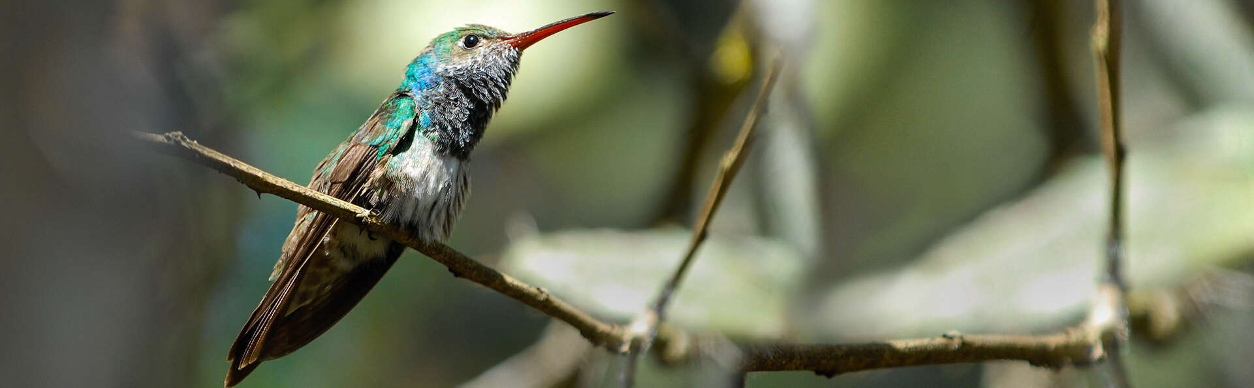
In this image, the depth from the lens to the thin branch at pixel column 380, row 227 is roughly 7.2 in.
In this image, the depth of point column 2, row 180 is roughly 6.0 in.
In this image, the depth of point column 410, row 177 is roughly 8.1 in.
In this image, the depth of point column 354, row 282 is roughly 8.4 in.
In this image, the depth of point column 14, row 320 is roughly 6.2 in.
